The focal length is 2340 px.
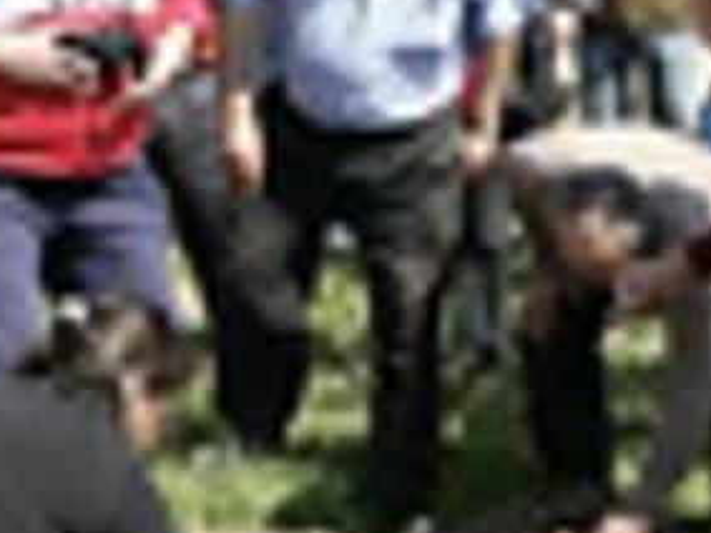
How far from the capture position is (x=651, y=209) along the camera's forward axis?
16.1 ft

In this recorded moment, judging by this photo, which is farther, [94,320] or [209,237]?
[209,237]

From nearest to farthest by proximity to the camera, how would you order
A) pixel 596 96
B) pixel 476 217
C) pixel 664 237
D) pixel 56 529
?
pixel 56 529
pixel 664 237
pixel 476 217
pixel 596 96

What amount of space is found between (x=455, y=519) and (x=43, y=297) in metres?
1.23

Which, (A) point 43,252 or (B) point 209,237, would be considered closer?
(A) point 43,252

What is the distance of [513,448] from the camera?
652cm

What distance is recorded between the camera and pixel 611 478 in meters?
5.99

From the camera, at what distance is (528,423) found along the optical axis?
6.24 meters

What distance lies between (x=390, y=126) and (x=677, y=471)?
53.6 inches

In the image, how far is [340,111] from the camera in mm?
5656

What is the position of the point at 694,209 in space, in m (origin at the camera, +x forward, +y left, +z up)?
(4.96, -0.72, 0.12)

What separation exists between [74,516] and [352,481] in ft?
8.47

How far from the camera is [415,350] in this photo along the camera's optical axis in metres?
5.82

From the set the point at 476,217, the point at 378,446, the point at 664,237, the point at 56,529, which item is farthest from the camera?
the point at 476,217

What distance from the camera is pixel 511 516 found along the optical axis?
5.85 m

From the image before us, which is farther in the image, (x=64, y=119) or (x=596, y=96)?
(x=596, y=96)

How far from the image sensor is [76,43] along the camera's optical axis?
16.5 ft

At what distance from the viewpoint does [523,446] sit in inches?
258

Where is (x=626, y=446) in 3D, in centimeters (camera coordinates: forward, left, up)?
(658, -77, -51)

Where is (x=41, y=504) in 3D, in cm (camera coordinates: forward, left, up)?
(376, 50, -38)

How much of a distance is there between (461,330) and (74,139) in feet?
8.75

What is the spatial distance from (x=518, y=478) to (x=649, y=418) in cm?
72

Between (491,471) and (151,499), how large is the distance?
255 centimetres
